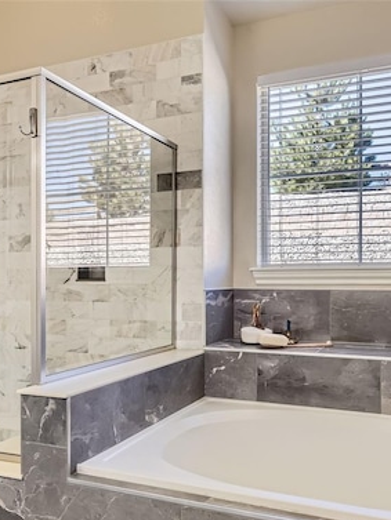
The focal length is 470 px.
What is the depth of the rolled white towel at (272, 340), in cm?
246.3
